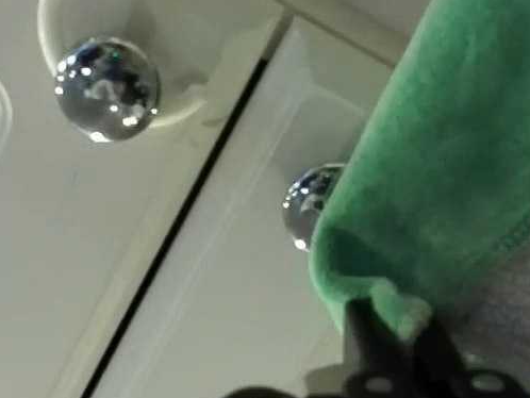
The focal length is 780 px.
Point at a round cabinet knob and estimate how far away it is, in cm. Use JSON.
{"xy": [109, 88], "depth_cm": 23.5}
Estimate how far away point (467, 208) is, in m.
0.157
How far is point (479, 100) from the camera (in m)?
0.147
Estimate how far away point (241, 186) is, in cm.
26.4
